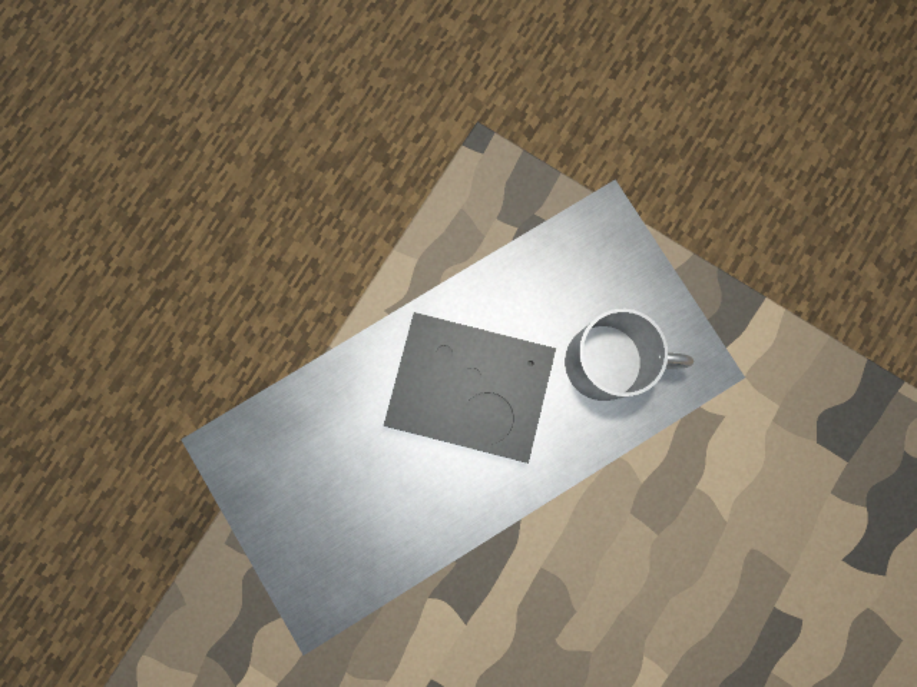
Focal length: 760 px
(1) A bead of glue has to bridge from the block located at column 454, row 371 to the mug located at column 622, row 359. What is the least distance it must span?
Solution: ~1.3 centimetres
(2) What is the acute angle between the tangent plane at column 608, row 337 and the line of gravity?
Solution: ~90°
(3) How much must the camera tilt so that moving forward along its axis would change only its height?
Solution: ~7°
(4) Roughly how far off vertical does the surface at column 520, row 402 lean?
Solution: ~89°
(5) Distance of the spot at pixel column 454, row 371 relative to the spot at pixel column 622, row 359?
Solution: ~18.1 centimetres
